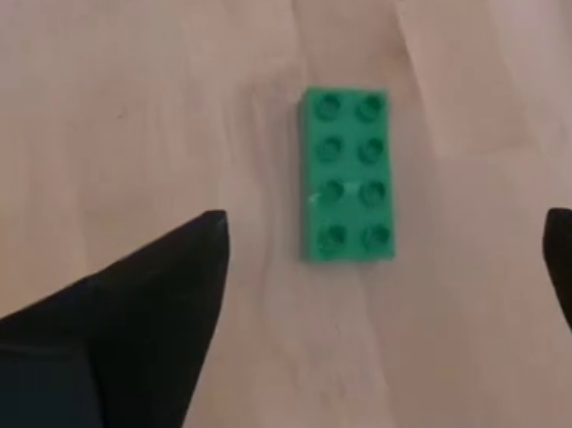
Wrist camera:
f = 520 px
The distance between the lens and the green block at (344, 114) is 18.3 cm.
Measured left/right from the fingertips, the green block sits 0.7 cm left.
